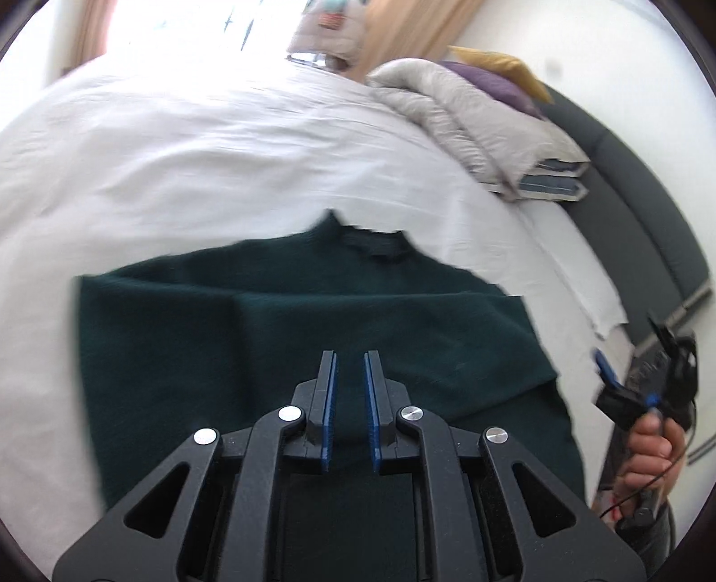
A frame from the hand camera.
Along the camera's viewing axis, the dark green knit sweater seen at (x=312, y=313) is 22.8 centimeters out.
Along the camera's viewing axis, the rolled grey quilt seen at (x=470, y=115) is 114.8 centimeters out.
Along the camera's viewing axis, the spot at pixel (x=387, y=265) is 35.6 centimeters out.
Along the camera's viewing axis, the white bed sheet seen at (x=177, y=155) is 30.3 centimeters out.
In this photo, of the spot at pixel (x=458, y=78) and the spot at pixel (x=411, y=272), the one closer to the camera is the spot at pixel (x=411, y=272).
Comparing the spot at pixel (x=201, y=446) with the spot at pixel (x=325, y=391), the object at greater depth is the spot at pixel (x=325, y=391).
Looking through the camera, the spot at pixel (x=285, y=259) is about 27.7 centimeters away.
